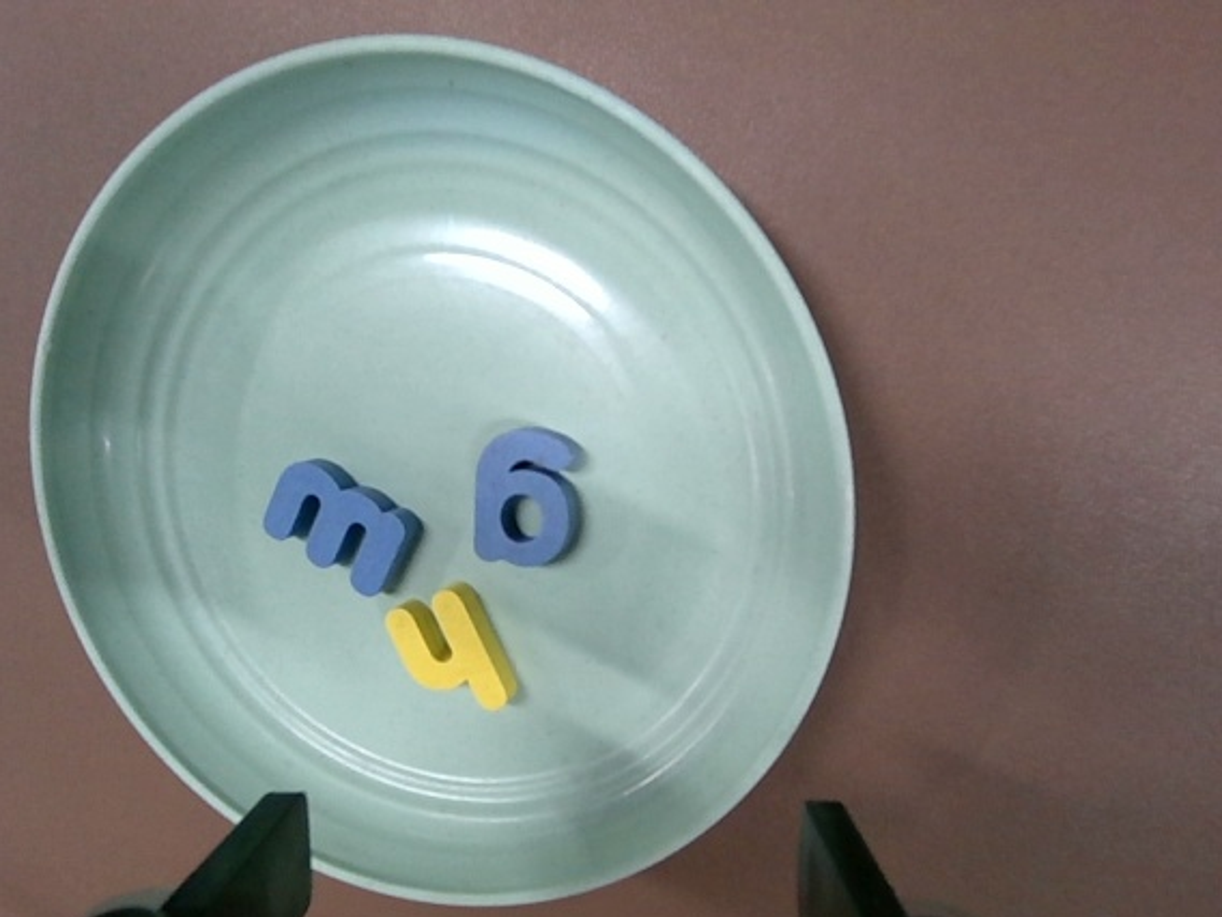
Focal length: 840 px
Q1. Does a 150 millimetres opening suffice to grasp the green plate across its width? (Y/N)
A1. N.

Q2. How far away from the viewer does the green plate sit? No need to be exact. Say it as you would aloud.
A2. One hundred sixty-seven millimetres.

